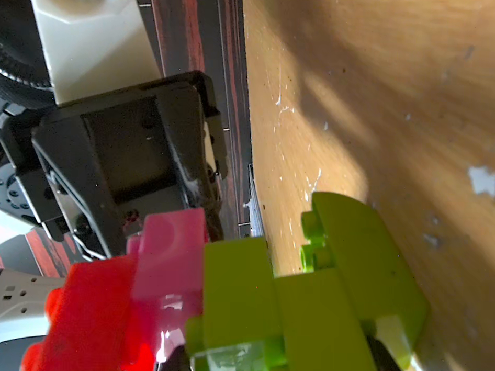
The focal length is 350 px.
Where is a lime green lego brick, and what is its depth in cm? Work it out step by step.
Position in the image: (331, 363)
Opposite edges: (284, 345), (361, 331)
Apparent span = √((361 - 284)² + (345 - 331)²) = 78 px
Physical span ≈ 1.8 cm
Depth = focal length × physical span / apparent span = 350 × 1.8 / 78 = 8.1 cm
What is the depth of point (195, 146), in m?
0.149
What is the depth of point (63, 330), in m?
0.088
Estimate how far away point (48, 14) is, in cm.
13.7
